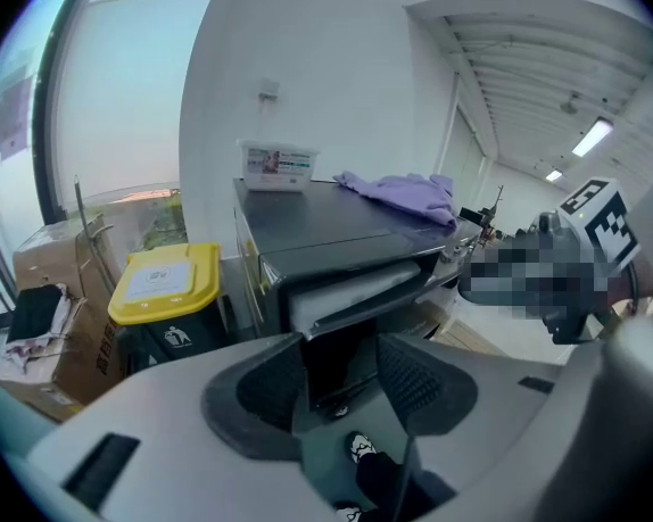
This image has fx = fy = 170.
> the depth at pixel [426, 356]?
6.0cm
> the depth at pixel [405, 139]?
114.4cm
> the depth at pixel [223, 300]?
94.3cm
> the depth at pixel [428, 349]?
6.4cm
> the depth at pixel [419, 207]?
29.0cm
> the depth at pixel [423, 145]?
131.0cm
